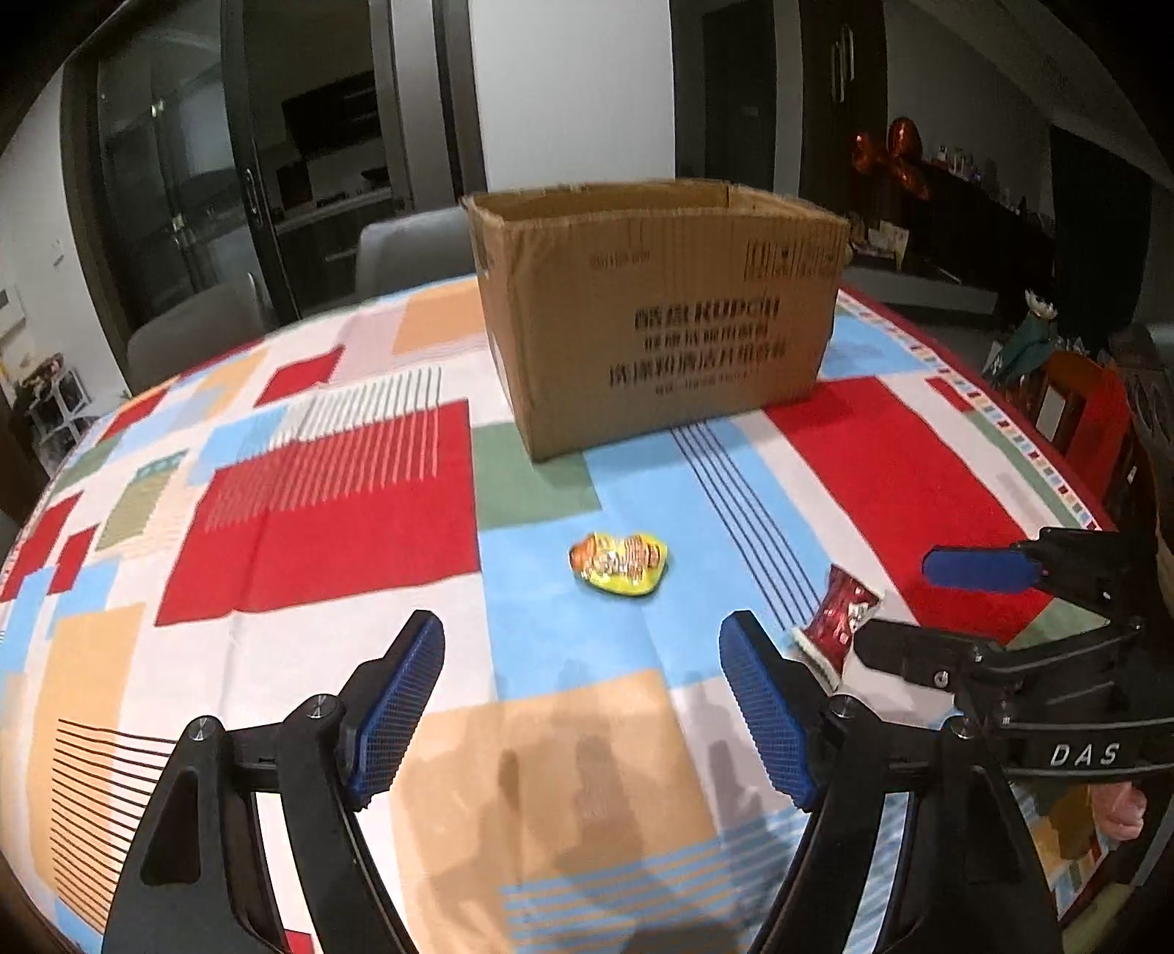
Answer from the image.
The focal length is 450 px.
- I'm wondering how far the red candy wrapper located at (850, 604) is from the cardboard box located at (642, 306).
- It comes to 18.5 centimeters.
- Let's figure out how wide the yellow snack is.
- 2.7 centimeters
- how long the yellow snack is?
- Roughly 4.5 centimeters.
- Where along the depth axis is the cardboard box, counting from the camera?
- Close to 22.7 centimeters.
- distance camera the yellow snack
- Depth: 21.1 centimeters.
